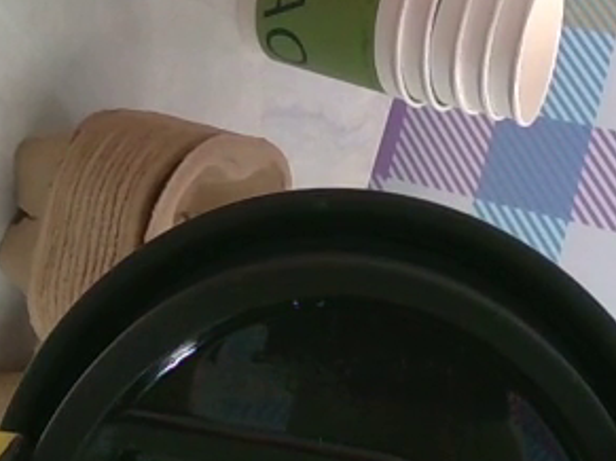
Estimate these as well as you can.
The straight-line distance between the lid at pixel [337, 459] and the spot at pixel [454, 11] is 36 cm.
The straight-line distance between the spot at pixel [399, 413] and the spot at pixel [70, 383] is 4 cm.
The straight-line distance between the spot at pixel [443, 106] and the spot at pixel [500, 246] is 37 cm.
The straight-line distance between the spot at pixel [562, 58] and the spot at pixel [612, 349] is 71 cm.
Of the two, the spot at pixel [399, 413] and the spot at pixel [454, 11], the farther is the spot at pixel [454, 11].
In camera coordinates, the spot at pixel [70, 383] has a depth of 9 cm.
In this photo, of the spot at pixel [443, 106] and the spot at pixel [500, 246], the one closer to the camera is the spot at pixel [500, 246].
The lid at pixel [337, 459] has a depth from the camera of 9 cm.
